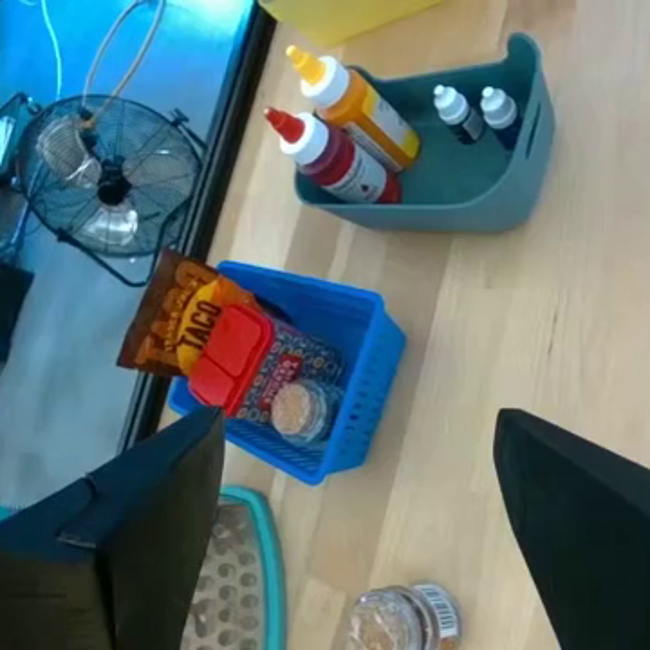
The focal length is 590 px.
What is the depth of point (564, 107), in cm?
35.0
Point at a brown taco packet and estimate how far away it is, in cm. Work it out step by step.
Pixel: (186, 297)
Endpoints: (167, 374), (214, 269)
Size in the image = sqrt((214 - 167)^2 + (374 - 269)^2) = 115 px
Physical size: about 7.5 cm
Distance = focal length * physical size / size in the image = 590 * 7.5 / 115 = 38.5 cm
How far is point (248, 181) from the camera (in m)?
0.525
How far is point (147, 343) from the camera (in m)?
0.364
